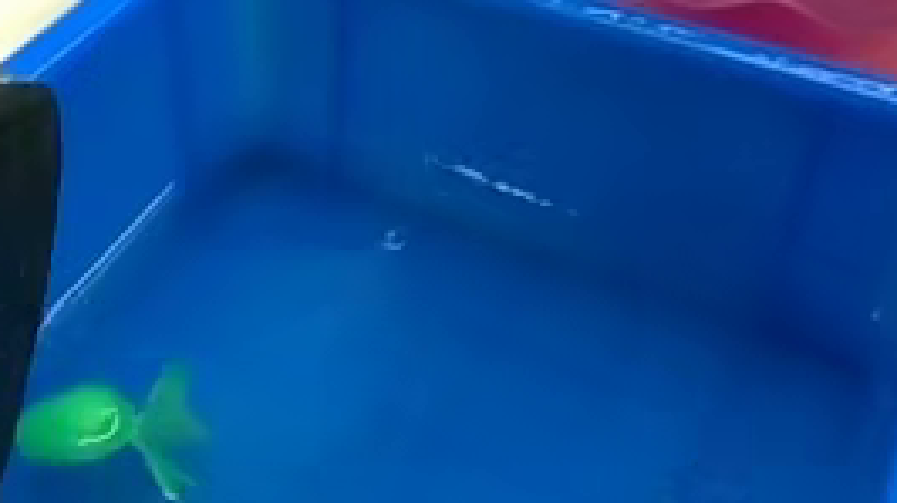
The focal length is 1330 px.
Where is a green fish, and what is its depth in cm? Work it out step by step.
Position in the image: (85, 423)
Endpoints: (51, 397), (199, 441)
Size in the image = sqrt((199 - 51)^2 + (441 - 397)^2) = 154 px
True size ≈ 3.1 cm
Depth = focal length * true size / size in the image = 1330 * 3.1 / 154 = 26.8 cm
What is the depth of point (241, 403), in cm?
28.0
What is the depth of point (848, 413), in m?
0.279
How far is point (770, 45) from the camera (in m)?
0.267
